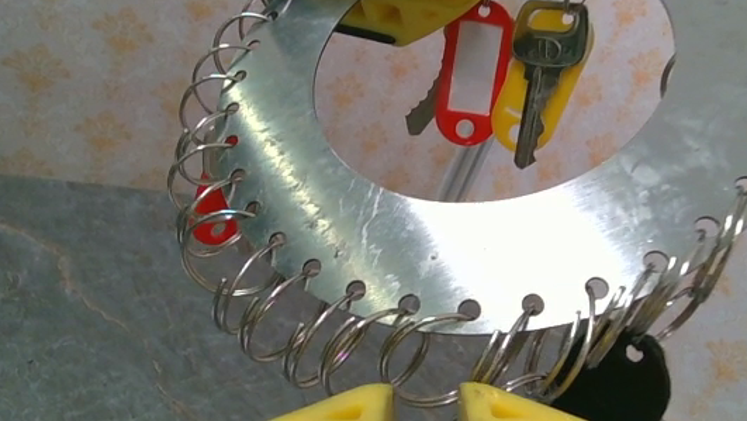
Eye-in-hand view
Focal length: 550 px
### hey, quick one: which side does the key at 549,52 need to scoot toward to be centred horizontally in the picture?
A) right B) left
B)

### Which horizontal way, in image terms, does the yellow tag at 549,20 need to be moved to align with the gripper?
A) left B) right
A)

### Which direction should the gripper move sideways to give the red tag at 480,37 a wide berth?
A) right B) left
B)

